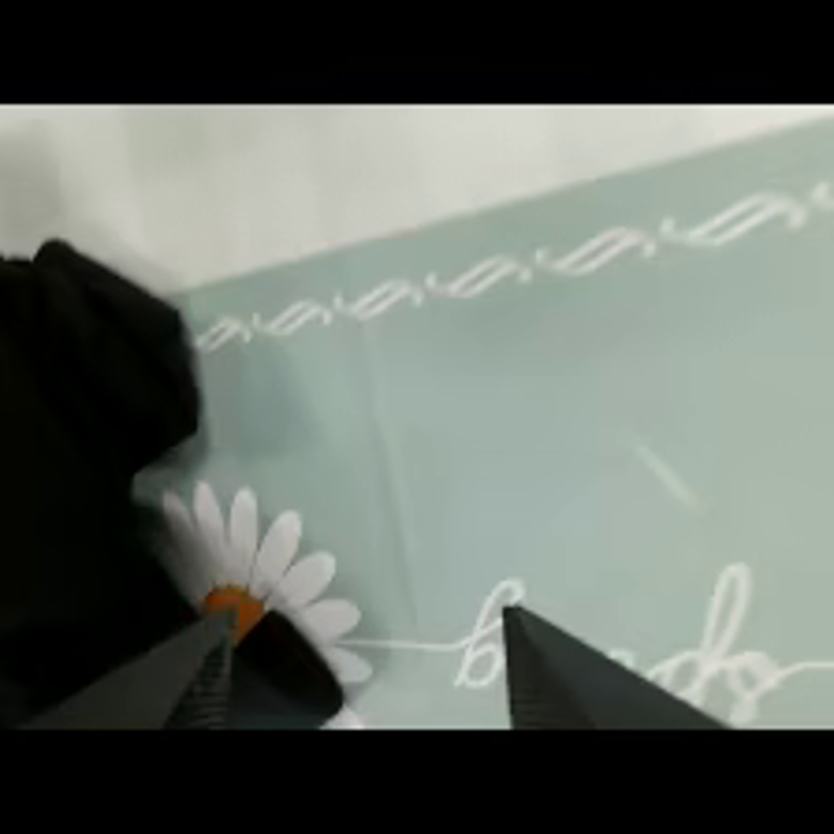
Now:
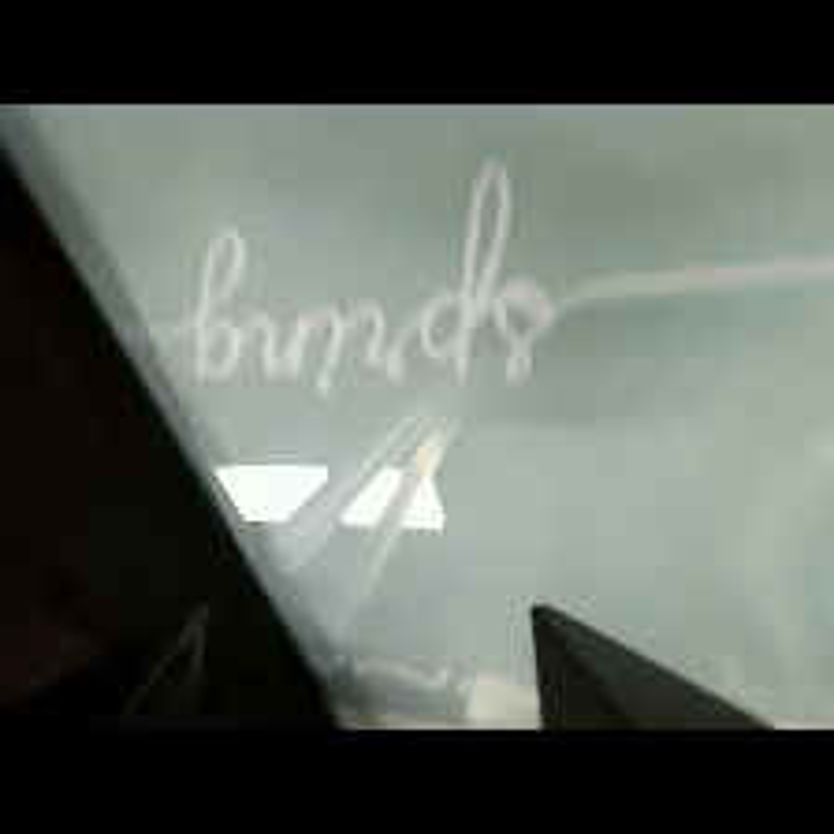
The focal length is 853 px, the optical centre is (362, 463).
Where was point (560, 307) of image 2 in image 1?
[780, 675]
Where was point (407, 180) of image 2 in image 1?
[662, 562]
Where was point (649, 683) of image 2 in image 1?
on the gripper
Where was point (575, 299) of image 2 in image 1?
[793, 671]
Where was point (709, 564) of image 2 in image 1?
out of view
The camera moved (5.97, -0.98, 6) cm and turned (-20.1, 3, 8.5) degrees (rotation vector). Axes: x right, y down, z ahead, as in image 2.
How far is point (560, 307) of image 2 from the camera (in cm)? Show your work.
Same point in image 1: (780, 675)
Lens distortion: small
Corrected for the turn = (780, 675) rotated by (20.1, -3, -8.5) degrees = (725, 312)
Disparity in x = 725 − 560 = 165 px
Pixels from centre = 725 − 362 = 363 px
Depth = (focal length × move right − pixels from centre × move ahead) / disparity = (853 × 5.97 − 363 × 6) / 165 = (5092.41 − 2178) / 165 = 2914.41 / 165 = 17.7 cm
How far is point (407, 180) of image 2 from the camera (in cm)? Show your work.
Same point in image 1: (662, 562)
Lens distortion: small
Corrected for the turn = (662, 562) rotated by (20.1, -3, -8.5) degrees = (609, 217)
Disparity in x = 609 − 407 = 202 px
Pixels from centre = 609 − 362 = 247 px
Depth = (focal length × move right − pixels from centre × move ahead) / disparity = (853 × 5.97 − 247 × 6) / 202 = (5092.41 − 1482) / 202 = 3610.41 / 202 = 17.9 cm
